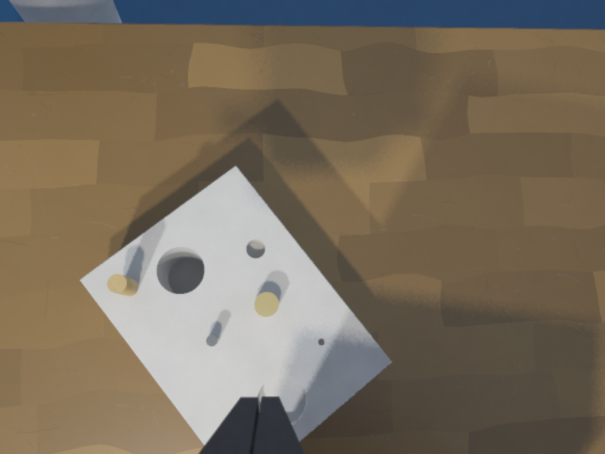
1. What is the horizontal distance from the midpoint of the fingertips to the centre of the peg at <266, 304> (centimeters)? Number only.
3.7
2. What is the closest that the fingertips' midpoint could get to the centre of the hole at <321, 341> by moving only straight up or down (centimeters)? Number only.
4.3
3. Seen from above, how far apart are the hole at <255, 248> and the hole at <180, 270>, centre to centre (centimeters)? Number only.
4.6
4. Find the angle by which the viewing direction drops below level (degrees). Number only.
79
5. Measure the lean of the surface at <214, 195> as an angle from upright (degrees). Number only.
90
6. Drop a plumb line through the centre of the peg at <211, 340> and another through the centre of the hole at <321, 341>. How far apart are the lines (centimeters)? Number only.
6.4
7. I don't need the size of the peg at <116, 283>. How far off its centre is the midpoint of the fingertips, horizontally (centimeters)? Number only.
8.6
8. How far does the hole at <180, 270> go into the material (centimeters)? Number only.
5.3
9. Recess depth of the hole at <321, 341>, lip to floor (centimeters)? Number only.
0.4
